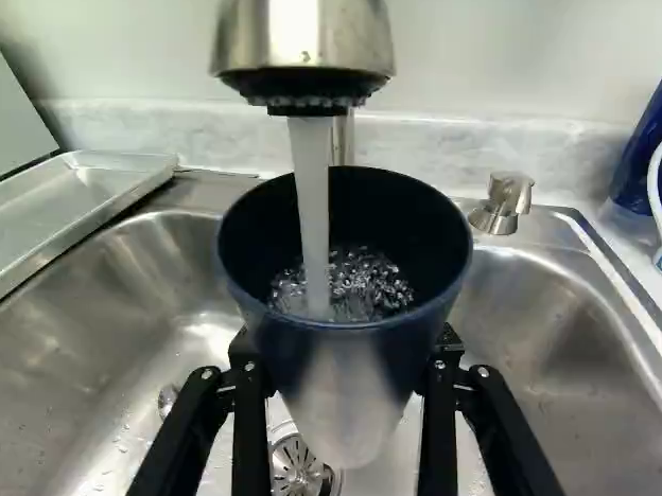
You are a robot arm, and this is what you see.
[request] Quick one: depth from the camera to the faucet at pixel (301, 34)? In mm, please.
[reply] 57 mm
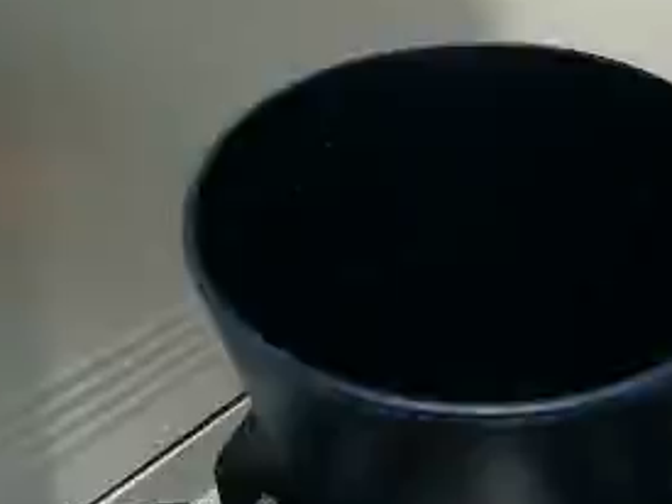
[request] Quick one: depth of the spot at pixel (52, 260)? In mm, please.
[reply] 229 mm
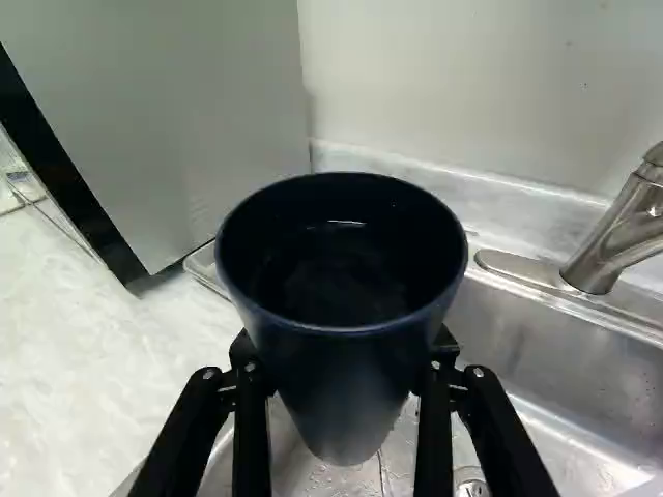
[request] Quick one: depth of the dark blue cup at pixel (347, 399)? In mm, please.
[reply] 86 mm
